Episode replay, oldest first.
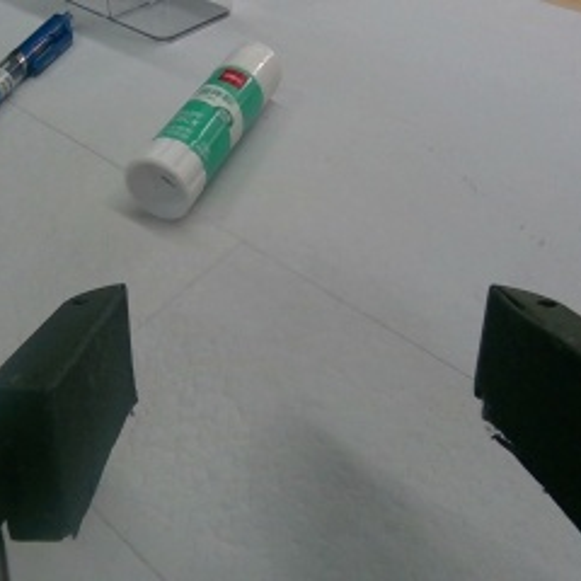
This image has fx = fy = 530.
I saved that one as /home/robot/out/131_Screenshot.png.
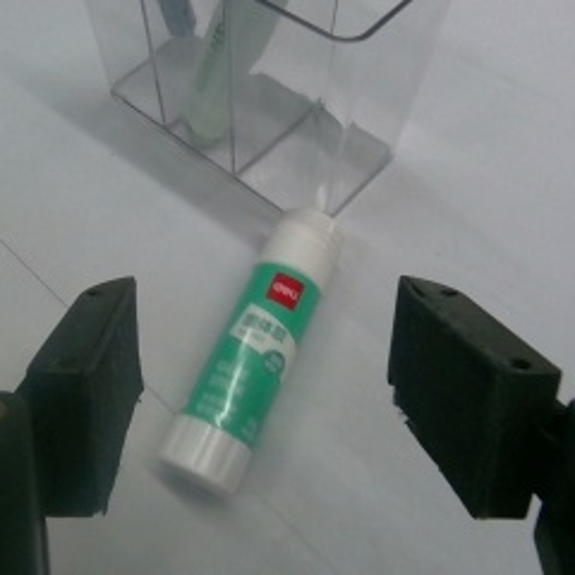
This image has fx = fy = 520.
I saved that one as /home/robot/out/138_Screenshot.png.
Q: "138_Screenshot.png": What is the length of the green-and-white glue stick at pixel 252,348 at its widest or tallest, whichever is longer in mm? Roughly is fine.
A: Somewhere around 97 mm.
